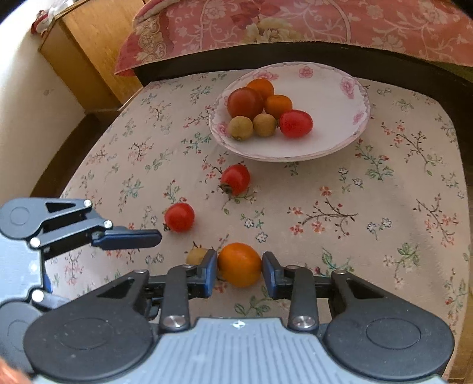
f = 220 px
The white floral bowl at (x=334, y=97) would fall on which page of a book spread, left or right, if the image is printed as-is? -> right
With col = 1 - int(2 * x / width), which index would the white floral bowl at (x=334, y=97) get, column 0 or column 1? -> column 0
